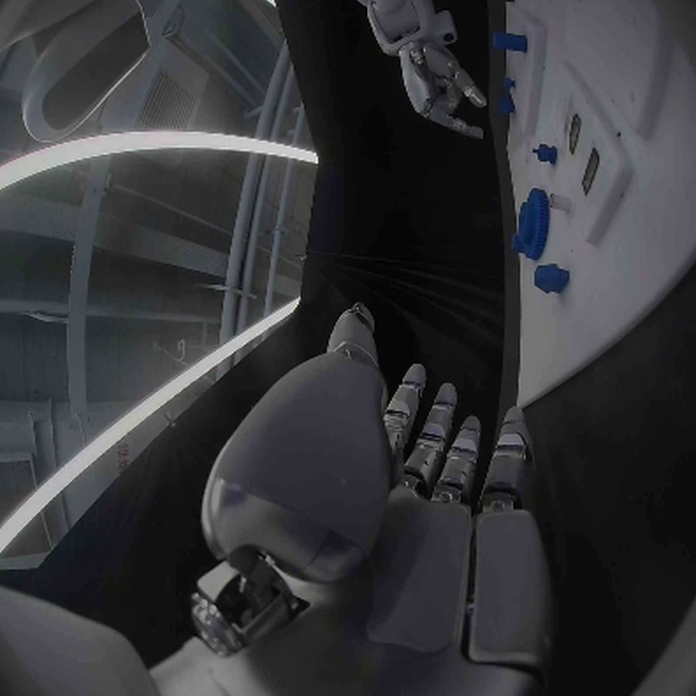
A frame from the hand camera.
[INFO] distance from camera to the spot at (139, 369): 1.80 m
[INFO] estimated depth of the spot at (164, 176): 1.61 m
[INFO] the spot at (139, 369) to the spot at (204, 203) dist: 1.49 m
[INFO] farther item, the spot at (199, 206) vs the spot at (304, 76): The spot at (199, 206)
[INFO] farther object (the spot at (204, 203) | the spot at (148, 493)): The spot at (204, 203)
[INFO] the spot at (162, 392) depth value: 1.24 m
